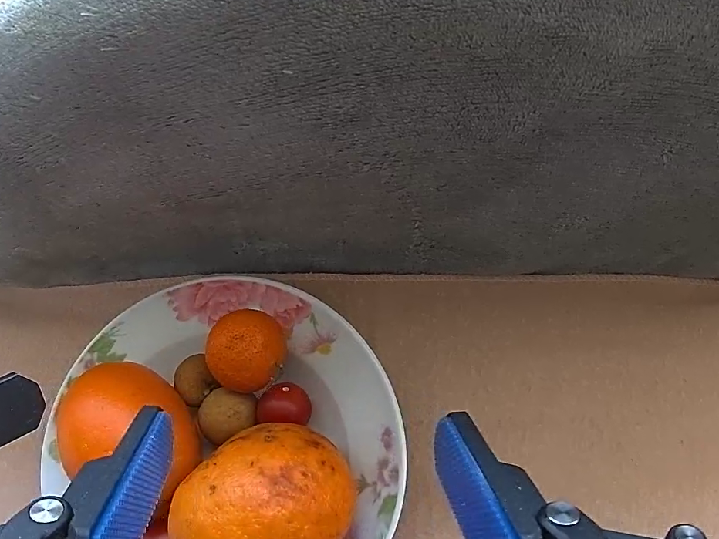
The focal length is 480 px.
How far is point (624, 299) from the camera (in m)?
0.195
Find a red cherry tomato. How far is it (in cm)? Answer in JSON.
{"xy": [286, 405], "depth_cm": 20.1}
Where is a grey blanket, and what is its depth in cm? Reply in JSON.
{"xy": [449, 67], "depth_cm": 11.7}
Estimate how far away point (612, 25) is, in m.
0.090
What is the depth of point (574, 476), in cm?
17.1
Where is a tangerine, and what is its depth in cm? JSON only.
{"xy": [248, 348], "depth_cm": 19.8}
